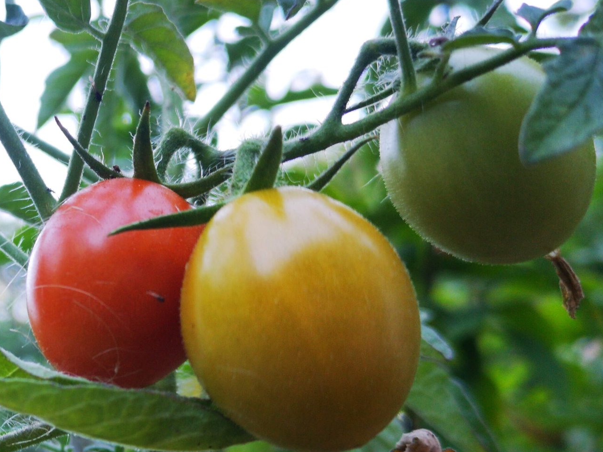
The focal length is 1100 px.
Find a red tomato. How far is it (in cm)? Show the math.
Pixel: (110, 284)
Opposite edges: (103, 381), (121, 179)
Size in the image = √((121 − 103)² + (381 − 179)²) = 203 px
Actual size ≈ 2.9 cm
Depth = focal length × actual size ÷ size in the image = 1100 × 2.9 ÷ 203 = 15.7 cm
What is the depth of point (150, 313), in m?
0.158
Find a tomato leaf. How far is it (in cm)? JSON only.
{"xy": [89, 404], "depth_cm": 14.1}
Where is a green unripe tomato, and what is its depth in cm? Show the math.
Pixel: (483, 170)
Opposite edges: (423, 108), (559, 245)
Size in the image = √((559 − 423)² + (245 − 108)²) = 193 px
Actual size ≈ 3.0 cm
Depth = focal length × actual size ÷ size in the image = 1100 × 3.0 ÷ 193 = 17.1 cm
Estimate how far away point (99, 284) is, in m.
0.157
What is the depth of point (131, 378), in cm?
16.3
